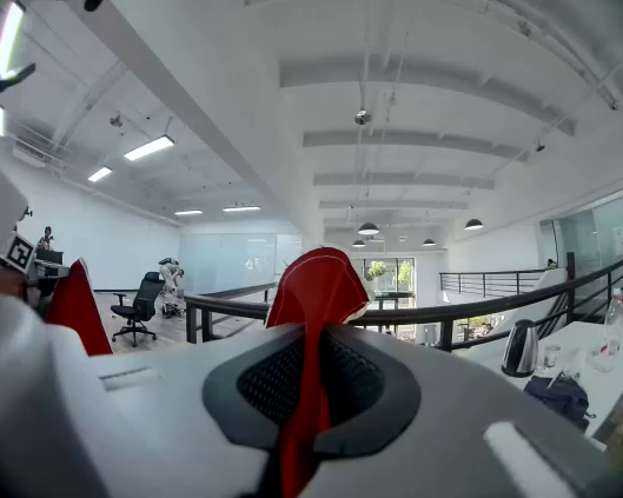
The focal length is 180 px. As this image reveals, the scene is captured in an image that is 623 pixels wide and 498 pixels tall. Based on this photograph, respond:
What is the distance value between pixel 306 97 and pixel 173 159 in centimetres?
360.8

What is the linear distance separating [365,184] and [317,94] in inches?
108.01

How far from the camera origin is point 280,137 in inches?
88.18

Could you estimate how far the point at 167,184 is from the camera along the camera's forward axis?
4.635 m

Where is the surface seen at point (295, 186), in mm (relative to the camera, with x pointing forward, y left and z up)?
(3136, 307, 1140)

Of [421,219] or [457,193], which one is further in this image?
[421,219]

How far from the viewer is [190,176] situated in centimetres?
437.3

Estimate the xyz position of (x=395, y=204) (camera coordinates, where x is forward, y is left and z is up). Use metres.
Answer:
(5.413, -2.756, 1.454)

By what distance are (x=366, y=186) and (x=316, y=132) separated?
2.268m

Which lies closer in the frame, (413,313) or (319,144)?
(413,313)

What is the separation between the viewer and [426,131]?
8.653 feet

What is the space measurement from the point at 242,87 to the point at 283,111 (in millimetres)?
1212

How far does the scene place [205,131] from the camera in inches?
40.67

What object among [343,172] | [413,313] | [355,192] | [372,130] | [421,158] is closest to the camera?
[413,313]

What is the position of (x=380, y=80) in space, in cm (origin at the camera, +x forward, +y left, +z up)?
(156.5, -84.7, 206.2)

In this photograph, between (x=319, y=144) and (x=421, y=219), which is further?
(x=421, y=219)

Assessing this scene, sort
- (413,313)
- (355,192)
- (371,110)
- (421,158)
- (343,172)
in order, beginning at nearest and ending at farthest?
(413,313) < (371,110) < (421,158) < (343,172) < (355,192)

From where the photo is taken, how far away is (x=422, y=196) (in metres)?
4.973

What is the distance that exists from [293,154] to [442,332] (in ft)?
10.448

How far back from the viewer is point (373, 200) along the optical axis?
18.178 ft

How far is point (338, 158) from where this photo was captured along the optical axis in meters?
3.758

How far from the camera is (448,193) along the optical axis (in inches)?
180.35

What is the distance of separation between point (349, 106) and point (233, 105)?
2109 millimetres
